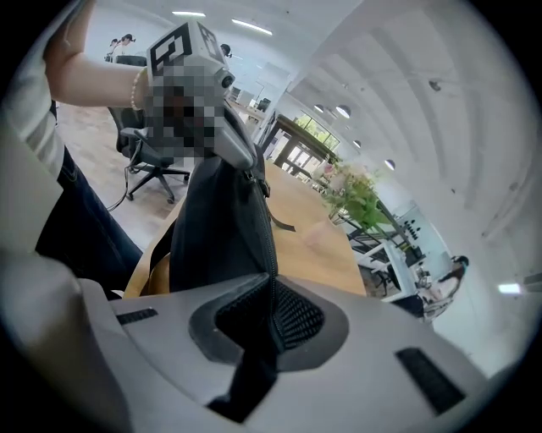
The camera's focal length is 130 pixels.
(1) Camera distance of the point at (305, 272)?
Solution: 36.6 centimeters or so.
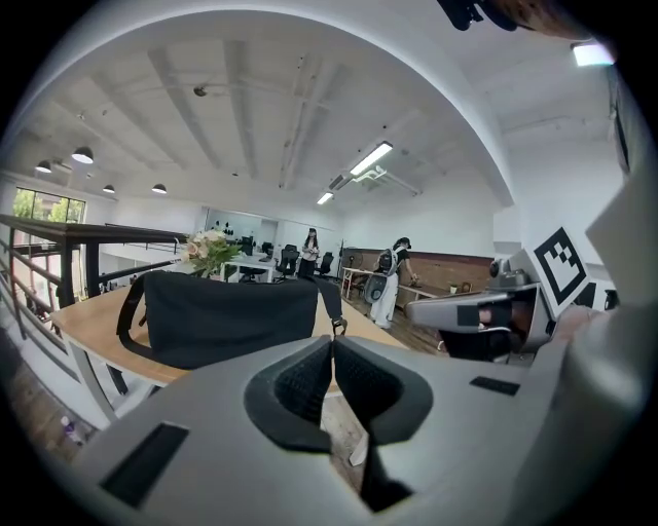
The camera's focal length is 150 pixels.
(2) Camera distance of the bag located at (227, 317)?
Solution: 27.9 centimeters or so.
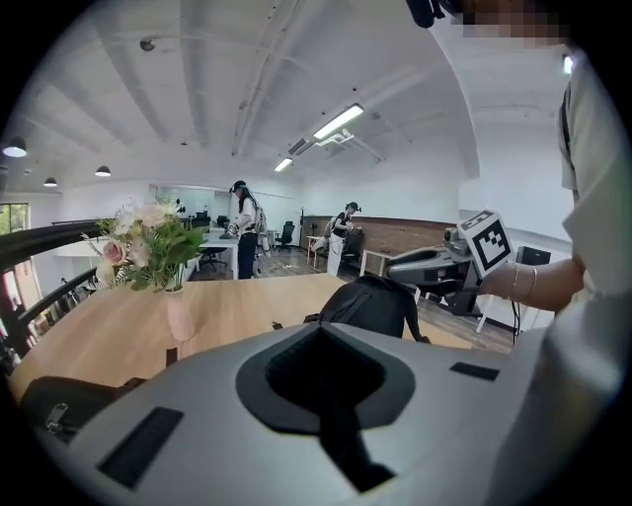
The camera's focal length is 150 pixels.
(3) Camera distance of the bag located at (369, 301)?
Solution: 18.9 centimeters or so.
